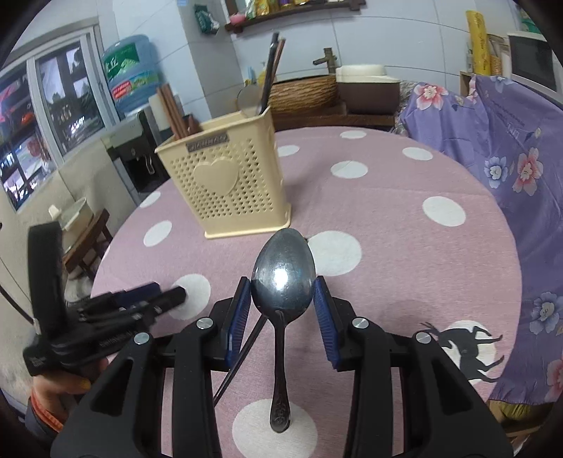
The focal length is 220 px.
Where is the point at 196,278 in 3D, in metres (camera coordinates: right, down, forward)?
(-0.112, 0.066, 0.262)

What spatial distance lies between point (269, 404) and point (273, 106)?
0.921 meters

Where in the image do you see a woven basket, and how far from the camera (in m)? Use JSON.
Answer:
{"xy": [303, 93], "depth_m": 0.709}

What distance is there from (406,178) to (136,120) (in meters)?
0.972

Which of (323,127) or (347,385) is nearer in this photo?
(347,385)

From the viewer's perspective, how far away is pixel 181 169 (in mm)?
236

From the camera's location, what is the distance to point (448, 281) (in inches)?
6.92

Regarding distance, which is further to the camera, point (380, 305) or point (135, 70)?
point (135, 70)

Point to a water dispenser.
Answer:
(137, 116)

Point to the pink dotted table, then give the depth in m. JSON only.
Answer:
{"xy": [405, 247], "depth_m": 0.225}

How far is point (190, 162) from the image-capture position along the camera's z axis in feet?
0.754

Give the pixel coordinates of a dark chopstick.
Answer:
(243, 356)

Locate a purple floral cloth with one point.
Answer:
[510, 148]

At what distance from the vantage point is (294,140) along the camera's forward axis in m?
0.557

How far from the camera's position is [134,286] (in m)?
0.272

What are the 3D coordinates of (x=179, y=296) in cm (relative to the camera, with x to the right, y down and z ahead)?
(-9.6, 6.5, 18.0)

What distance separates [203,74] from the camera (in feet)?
2.593

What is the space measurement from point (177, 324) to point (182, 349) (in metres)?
0.188

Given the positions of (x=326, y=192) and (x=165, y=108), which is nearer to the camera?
(x=165, y=108)

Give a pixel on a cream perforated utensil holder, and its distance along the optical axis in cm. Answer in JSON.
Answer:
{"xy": [229, 183], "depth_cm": 24.7}

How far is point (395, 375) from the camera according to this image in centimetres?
13.3

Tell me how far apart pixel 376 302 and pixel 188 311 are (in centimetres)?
20.7

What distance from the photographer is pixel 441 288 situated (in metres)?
0.173
